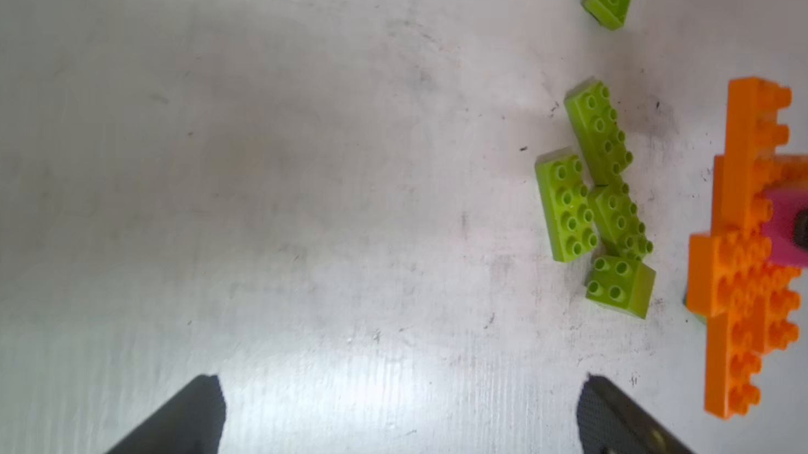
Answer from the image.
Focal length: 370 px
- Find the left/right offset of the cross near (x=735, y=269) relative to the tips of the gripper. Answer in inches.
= right 5.9
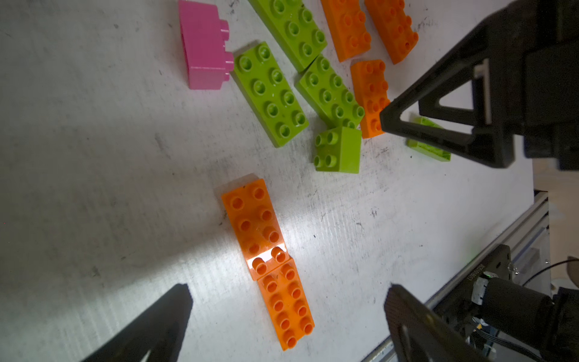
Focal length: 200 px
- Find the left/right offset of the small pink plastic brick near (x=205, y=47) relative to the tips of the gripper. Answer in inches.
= left 1.7
